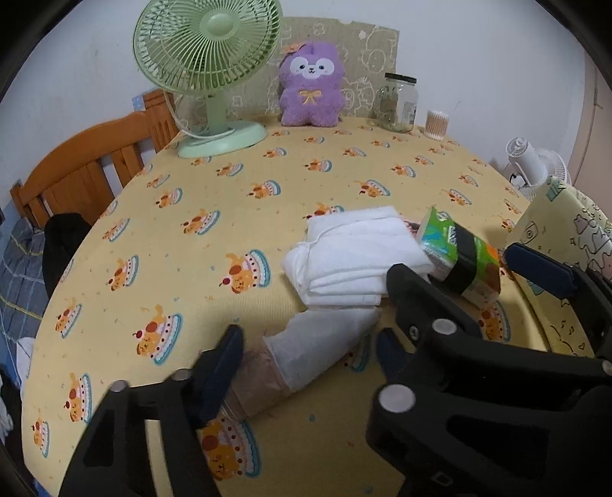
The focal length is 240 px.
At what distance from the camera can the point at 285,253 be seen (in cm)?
17.5

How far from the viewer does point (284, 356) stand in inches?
4.22

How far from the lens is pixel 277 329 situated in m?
0.133

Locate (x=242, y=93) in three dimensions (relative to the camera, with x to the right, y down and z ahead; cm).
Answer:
(-15.9, -42.0, 43.8)

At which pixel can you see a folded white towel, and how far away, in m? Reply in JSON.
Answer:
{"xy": [352, 260], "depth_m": 0.112}

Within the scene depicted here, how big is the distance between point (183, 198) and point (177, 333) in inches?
6.82

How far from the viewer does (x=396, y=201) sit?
22.9 cm

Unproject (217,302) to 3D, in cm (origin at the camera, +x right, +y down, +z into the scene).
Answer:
(-5.9, 2.3, 14.5)

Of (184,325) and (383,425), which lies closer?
(383,425)

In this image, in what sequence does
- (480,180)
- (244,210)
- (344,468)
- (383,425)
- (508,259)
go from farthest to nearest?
(480,180), (244,210), (508,259), (344,468), (383,425)

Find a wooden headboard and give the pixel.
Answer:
(88, 168)

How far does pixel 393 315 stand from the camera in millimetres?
138

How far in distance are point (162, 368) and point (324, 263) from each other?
0.112 m

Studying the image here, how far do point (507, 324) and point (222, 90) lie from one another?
1.406ft

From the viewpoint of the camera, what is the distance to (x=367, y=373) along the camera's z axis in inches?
4.53

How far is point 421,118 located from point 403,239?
0.616 metres

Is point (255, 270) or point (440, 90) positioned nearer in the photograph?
point (255, 270)

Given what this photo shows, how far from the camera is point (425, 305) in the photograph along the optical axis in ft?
0.250

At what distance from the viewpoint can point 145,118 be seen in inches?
15.44
